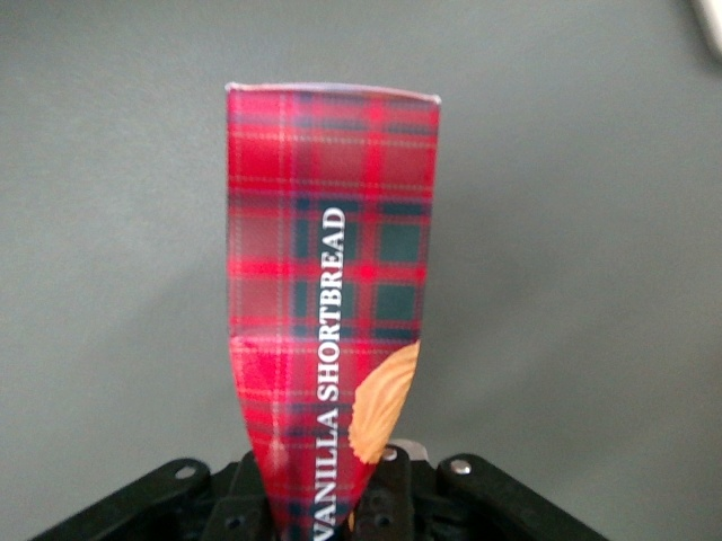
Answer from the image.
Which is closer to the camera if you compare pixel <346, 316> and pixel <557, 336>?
pixel <346, 316>
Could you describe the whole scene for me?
A red tartan package labelled "VANILLA SHORTBREAD" stands upright between the black fingers of a gripper. Its lettering runs vertically, and a golden biscuit is pictured near the lower right. The background is a plain grey surface, with a pale object just visible in the top right corner.
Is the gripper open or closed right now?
Closed around a package
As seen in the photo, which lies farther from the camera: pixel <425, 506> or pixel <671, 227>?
pixel <671, 227>
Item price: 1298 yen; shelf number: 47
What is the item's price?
The item's price is 1298 yen.
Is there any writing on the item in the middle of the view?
Yes, there is
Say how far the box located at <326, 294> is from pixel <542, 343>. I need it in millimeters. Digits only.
303
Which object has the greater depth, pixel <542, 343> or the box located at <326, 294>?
pixel <542, 343>
